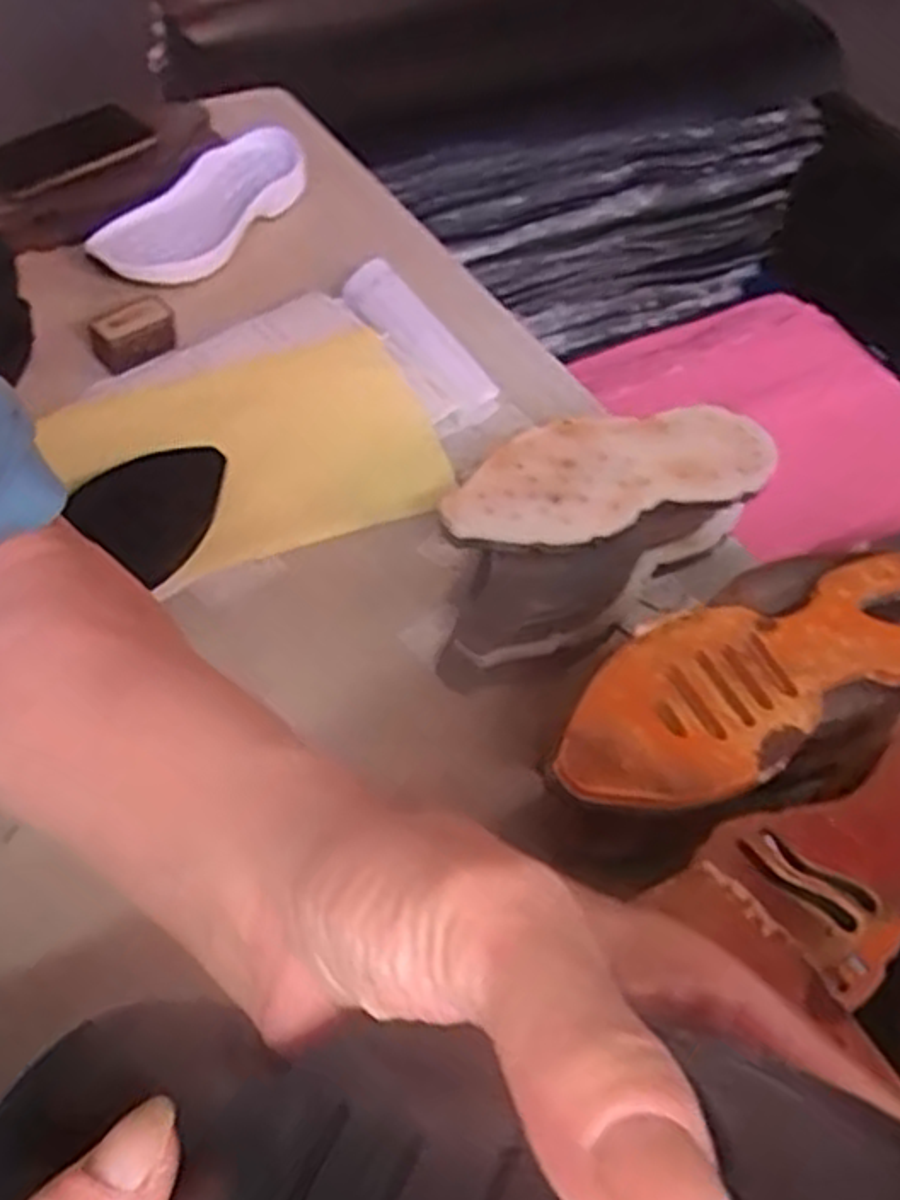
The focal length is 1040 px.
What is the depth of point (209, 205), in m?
0.961
